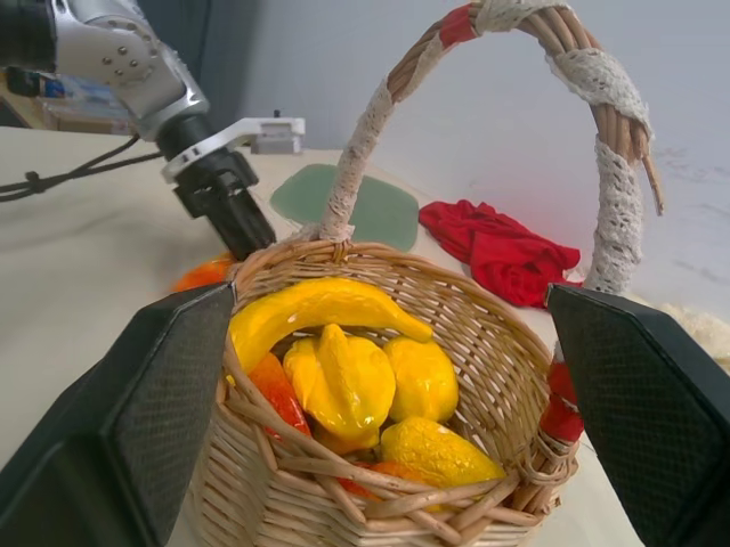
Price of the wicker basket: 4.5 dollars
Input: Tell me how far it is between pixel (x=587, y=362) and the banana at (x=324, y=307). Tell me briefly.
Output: Around 22.3 cm.
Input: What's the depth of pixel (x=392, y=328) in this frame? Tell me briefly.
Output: It's 31.8 cm away.
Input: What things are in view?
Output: Wicker basket, fruit, robot arm, red cloth, green mat
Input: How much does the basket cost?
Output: The basket costs 4.5 dollars.
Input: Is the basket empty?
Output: No, it isn't.
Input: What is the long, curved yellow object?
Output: A banana
